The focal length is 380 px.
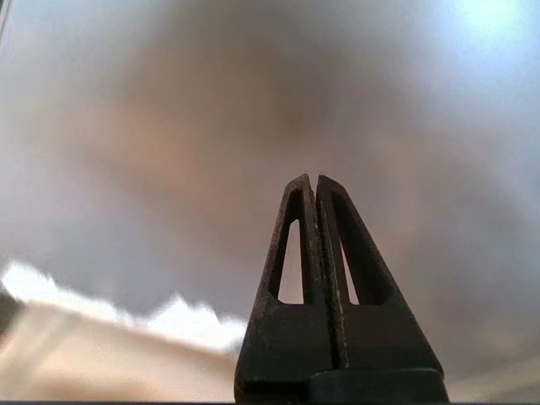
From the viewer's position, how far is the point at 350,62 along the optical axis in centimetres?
20.3

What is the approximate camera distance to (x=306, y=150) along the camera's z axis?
0.763ft

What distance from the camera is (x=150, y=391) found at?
0.57 metres

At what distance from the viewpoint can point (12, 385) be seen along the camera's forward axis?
1.854 ft

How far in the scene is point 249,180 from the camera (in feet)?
0.79

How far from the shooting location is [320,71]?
0.21 meters
